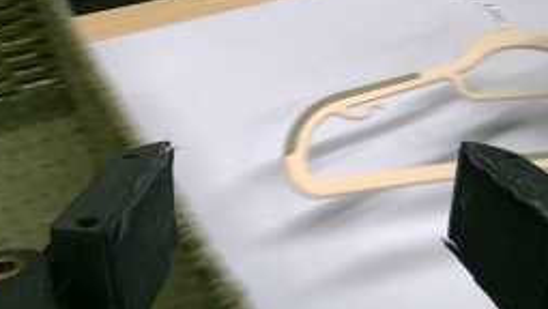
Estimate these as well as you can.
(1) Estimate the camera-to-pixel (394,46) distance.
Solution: 47.2cm
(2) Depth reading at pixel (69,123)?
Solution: 35.5cm
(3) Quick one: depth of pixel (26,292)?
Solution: 6.6cm
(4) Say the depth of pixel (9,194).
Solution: 30.4cm
